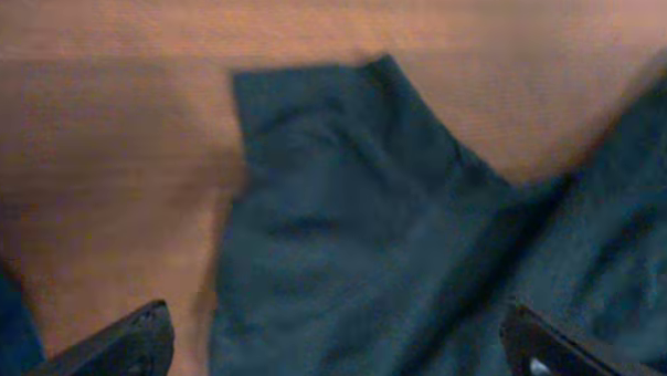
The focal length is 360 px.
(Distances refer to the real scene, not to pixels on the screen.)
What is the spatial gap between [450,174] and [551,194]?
0.229 feet

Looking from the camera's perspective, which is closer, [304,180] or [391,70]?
[304,180]

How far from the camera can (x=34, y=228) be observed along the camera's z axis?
0.623 ft

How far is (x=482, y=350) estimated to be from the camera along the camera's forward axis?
196 mm

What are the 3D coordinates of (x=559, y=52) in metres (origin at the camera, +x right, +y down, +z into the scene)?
(0.167, -0.100, 0.261)

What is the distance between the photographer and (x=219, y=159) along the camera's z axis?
21.1 cm

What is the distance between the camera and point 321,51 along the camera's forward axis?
0.238 meters

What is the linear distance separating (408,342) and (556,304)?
9.4cm

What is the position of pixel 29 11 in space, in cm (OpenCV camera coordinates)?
(-18.5, -10.7, 22.1)

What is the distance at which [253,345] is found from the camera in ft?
0.612

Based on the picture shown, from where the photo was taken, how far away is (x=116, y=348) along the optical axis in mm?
73

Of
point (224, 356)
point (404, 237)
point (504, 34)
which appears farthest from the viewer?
point (504, 34)

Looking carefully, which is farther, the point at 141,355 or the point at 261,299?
the point at 261,299

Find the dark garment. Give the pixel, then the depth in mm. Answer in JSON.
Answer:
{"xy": [350, 246], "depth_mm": 206}

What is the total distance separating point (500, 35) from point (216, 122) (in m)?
0.209

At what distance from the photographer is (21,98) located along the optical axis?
207 mm

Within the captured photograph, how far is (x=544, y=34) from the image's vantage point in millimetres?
264

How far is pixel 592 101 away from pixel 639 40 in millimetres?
77
